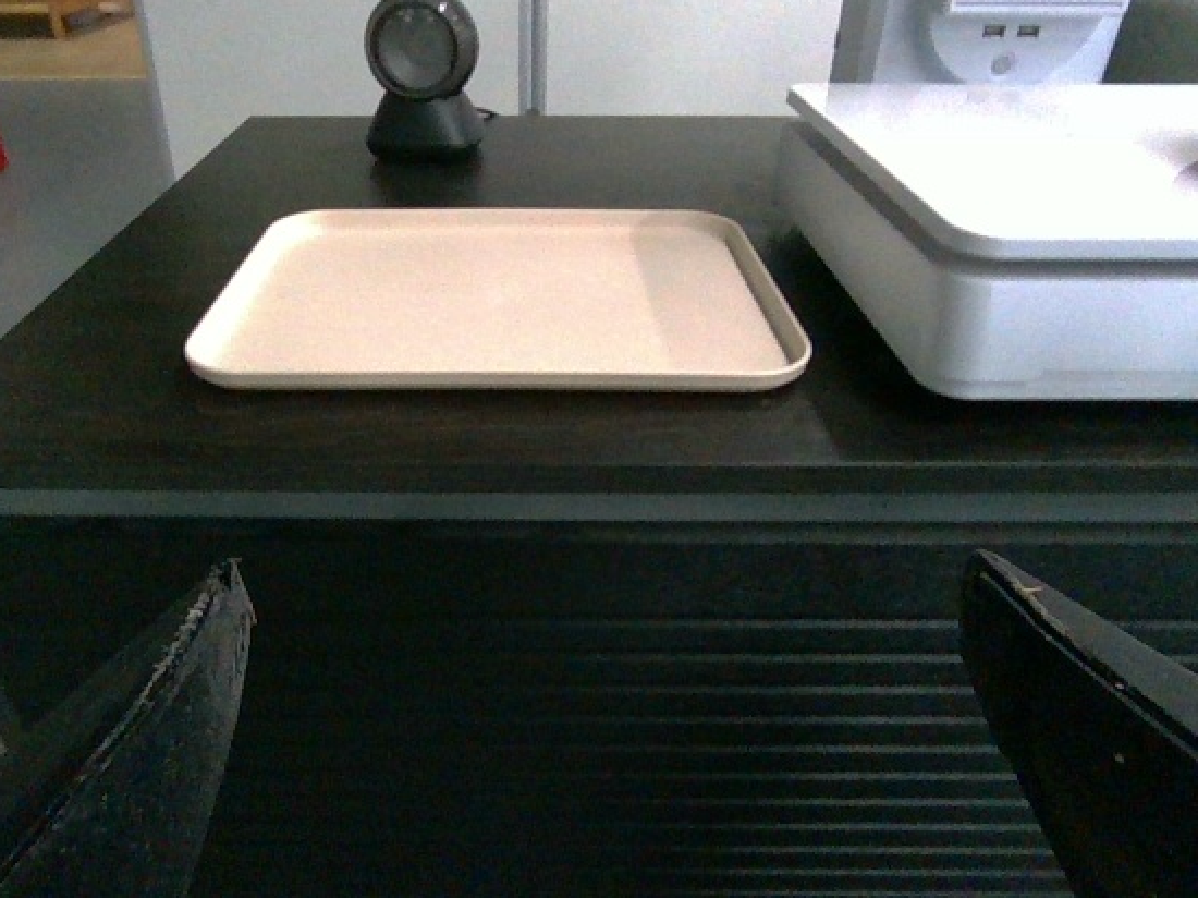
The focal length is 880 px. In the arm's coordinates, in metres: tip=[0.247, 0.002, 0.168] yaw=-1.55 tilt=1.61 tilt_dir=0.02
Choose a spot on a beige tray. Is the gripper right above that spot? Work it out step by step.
Beige tray: at (502, 299)
Spot straight below the gripper: below the picture
Gap right in the picture ≈ -0.016 m
Gap up in the picture ≈ 0.386 m
Picture right, in the arm's axes = (cos(yaw), sin(yaw)) = (cos(-1.55), sin(-1.55)) = (0.021, -1.000)
Picture up, in the arm's axes = (-sin(yaw), cos(yaw)) = (1.000, 0.021)
Move = gap right · picture right + gap up · picture up = -0.016 · (0.021, -1.000) + 0.386 · (1.000, 0.021) = (0.386, 0.024) m
New position = tip + move = (0.247, 0.002) + (0.386, 0.024) = (0.633, 0.026) m
Length of the move = √(0.386² + 0.024²) = 0.387 m
Lined up (within 0.02 m)? 0.387 ≥ 0.02, so no
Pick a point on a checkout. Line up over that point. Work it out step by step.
Checkout: at (523, 705)
Spot straight below the gripper: below the picture
Gap right in the picture ≈ -0.003 m
Gap up in the picture ≈ 0.224 m
Picture right, in the arm's axes = (cos(yaw), sin(yaw)) = (cos(-1.55), sin(-1.55)) = (0.021, -1.000)
Picture up, in the arm's axes = (-sin(yaw), cos(yaw)) = (1.000, 0.021)
Move = gap right · picture right + gap up · picture up = -0.003 · (0.021, -1.000) + 0.224 · (1.000, 0.021) = (0.224, 0.008) m
New position = tip + move = (0.247, 0.002) + (0.224, 0.008) = (0.471, 0.010) m
Length of the move = √(0.224² + 0.008²) = 0.224 m
Lined up before moving (within 0.02 m)? 0.224 ≥ 0.02, so no
